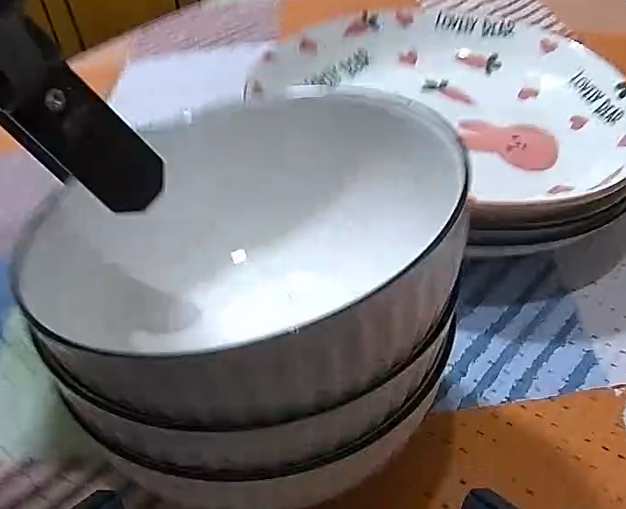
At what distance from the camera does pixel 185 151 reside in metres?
0.209

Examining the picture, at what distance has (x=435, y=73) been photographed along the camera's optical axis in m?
0.381

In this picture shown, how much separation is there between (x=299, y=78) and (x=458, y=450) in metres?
0.218

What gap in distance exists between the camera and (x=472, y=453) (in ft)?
0.714

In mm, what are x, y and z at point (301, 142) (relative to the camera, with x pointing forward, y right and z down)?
(207, -3, -35)

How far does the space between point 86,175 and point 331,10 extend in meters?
0.449

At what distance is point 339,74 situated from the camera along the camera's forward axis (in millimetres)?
370

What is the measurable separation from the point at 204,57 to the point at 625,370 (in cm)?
38.6

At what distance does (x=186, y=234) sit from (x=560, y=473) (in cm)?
14.8

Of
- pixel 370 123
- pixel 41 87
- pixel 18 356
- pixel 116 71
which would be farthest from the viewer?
pixel 116 71

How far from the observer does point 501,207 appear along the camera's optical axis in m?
0.246

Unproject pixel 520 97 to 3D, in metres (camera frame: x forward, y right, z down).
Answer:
(0.361, 0.118, -0.092)

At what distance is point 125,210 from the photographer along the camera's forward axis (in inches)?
7.08

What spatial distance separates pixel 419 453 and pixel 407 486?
0.044 ft

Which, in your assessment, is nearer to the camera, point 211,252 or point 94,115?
point 94,115

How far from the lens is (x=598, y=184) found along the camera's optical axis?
10.37 inches

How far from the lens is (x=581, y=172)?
0.989ft

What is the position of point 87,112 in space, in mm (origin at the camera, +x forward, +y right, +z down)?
(165, -58, -38)

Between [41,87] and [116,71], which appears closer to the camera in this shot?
[41,87]

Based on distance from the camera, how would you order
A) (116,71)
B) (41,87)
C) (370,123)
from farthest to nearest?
(116,71) → (370,123) → (41,87)

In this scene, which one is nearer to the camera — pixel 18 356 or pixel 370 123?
pixel 370 123

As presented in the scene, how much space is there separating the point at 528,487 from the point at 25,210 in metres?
0.299

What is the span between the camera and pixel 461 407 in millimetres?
233
